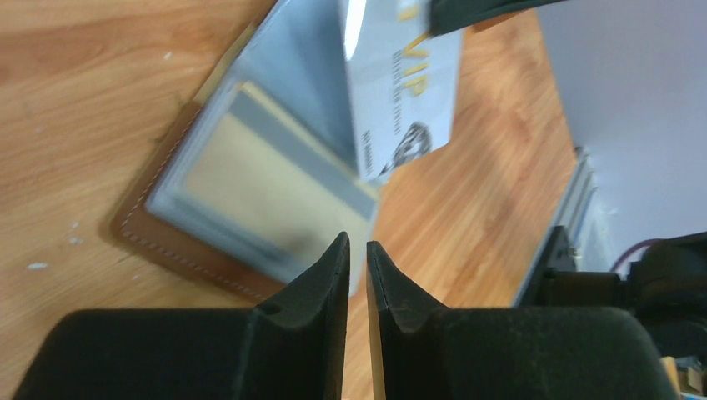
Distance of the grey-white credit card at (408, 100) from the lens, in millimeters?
The grey-white credit card at (408, 100) sits about 155 millimeters away.
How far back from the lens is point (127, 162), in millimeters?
121 millimeters or so.
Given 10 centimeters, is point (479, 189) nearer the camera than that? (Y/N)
N
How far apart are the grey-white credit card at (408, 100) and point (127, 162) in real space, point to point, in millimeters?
About 110 millimeters.
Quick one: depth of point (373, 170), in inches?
Close to 7 inches.
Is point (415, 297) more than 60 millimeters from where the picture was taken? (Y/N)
Y
